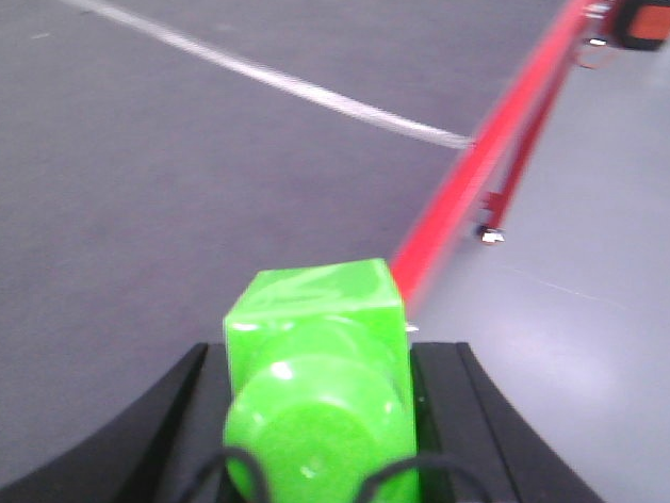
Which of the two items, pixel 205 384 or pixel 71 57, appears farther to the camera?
pixel 71 57

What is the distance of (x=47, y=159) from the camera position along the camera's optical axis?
2.020 ft

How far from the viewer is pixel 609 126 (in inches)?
78.46

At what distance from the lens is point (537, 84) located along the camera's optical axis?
76.8 centimetres

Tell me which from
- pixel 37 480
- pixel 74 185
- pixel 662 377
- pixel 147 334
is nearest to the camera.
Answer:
pixel 37 480

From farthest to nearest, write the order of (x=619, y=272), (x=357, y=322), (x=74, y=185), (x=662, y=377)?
(x=619, y=272)
(x=662, y=377)
(x=74, y=185)
(x=357, y=322)

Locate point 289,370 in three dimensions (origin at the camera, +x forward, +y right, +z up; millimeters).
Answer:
(81, -7, -18)

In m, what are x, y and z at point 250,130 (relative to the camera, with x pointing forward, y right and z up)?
(0.663, -0.108, 0.154)

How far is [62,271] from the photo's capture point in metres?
0.478

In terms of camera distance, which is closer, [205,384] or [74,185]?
[205,384]

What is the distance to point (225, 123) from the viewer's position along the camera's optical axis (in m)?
0.670

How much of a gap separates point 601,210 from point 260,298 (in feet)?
5.993

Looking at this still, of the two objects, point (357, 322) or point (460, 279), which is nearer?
point (357, 322)

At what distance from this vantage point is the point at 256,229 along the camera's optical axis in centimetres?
53.6

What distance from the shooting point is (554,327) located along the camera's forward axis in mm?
1428

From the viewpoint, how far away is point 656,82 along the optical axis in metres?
2.187

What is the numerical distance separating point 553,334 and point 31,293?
1.285 meters

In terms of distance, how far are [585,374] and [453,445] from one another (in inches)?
56.07

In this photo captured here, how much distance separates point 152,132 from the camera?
2.050 feet

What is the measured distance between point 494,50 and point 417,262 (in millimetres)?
463

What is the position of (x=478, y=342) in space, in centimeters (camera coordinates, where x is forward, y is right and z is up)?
(139.2, 37.1, -23.5)

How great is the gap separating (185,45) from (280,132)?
246 millimetres

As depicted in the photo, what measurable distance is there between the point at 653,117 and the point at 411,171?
1.841 m
